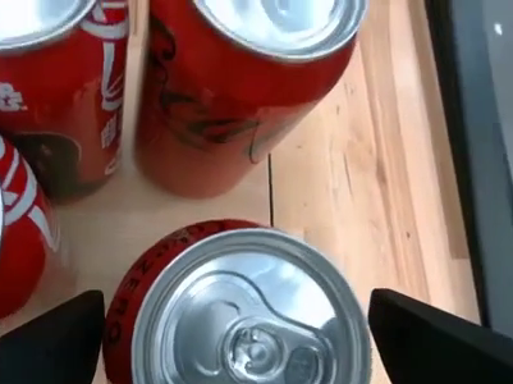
The glossy red can seen at 238,344 sideways from the fingers: how far?
left: 3 millimetres

